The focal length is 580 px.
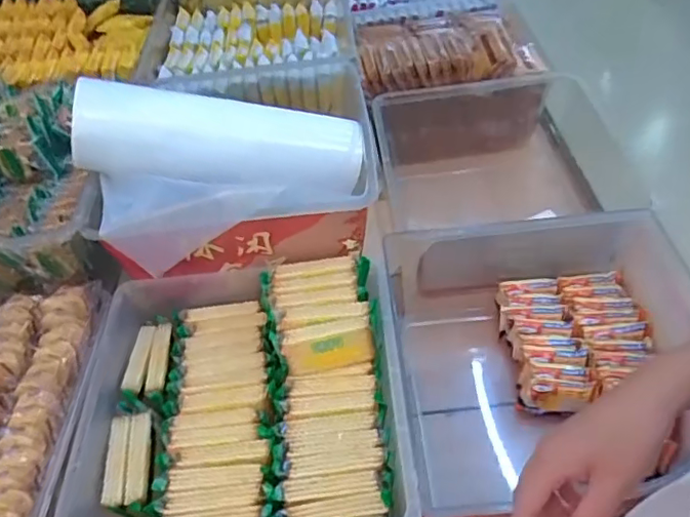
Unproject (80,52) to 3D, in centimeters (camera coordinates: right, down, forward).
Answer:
(-36.0, -28.0, 78.8)

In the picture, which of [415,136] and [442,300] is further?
[415,136]

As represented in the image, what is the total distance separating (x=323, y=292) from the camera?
59.4 centimetres

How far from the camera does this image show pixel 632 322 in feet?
2.171

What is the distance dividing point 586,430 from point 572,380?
26.3cm

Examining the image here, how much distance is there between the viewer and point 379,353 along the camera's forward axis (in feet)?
1.920

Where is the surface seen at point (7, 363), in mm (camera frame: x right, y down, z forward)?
(-321, 100, 550)

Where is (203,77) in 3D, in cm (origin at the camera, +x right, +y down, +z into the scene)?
(-19.1, -24.5, 78.3)

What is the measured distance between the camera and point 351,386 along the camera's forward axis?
1.886 ft

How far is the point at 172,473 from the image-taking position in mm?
529

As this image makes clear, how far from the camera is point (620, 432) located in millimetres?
364

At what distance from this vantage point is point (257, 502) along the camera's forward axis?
1.642 feet

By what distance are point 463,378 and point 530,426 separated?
0.093 m

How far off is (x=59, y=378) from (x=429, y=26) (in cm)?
83.1

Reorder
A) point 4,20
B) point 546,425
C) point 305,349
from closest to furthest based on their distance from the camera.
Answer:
1. point 305,349
2. point 546,425
3. point 4,20

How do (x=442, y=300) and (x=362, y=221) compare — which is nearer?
(x=362, y=221)

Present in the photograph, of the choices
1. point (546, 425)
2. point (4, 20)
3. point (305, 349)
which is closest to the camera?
point (305, 349)

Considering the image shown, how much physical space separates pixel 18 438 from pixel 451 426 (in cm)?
43.0

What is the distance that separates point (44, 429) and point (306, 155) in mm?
379

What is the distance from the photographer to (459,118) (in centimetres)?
92.2

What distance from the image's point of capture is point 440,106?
88.0 centimetres

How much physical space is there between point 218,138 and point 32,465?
35.4cm

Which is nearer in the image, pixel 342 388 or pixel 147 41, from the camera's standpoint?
pixel 342 388
